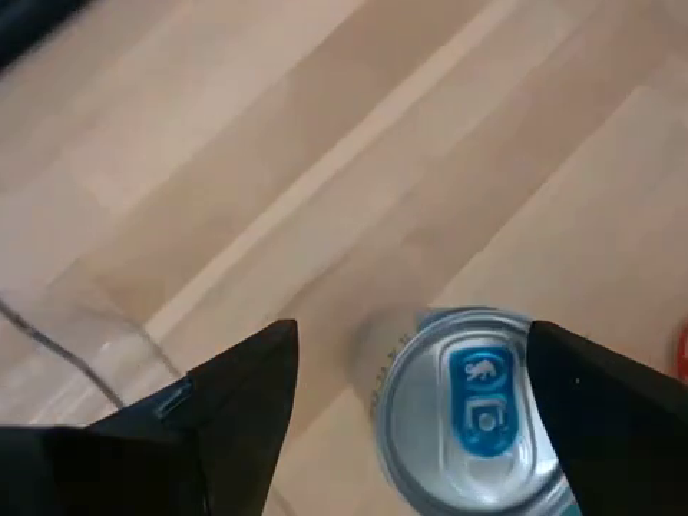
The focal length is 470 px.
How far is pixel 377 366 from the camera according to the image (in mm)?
238

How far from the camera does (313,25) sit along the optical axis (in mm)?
256

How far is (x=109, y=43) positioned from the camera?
248 mm

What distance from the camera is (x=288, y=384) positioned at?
0.324 ft

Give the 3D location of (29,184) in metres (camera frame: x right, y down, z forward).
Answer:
(-0.159, -0.037, 0.237)

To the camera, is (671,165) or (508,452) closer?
(508,452)

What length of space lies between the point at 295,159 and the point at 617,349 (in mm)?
200

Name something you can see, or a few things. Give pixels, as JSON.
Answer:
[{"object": "blue-tabbed soda can", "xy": [470, 410]}]

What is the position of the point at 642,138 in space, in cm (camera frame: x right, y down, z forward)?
(17.1, -6.8, 25.9)

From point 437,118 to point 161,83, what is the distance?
14.9 cm

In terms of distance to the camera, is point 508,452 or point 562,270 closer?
point 508,452

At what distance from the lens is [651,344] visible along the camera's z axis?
24.5 cm

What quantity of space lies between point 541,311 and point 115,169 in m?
0.234

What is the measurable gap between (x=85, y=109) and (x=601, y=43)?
0.288 m

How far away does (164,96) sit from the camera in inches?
9.70

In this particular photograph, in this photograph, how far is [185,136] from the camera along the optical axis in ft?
0.803

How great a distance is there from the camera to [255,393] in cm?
7.8
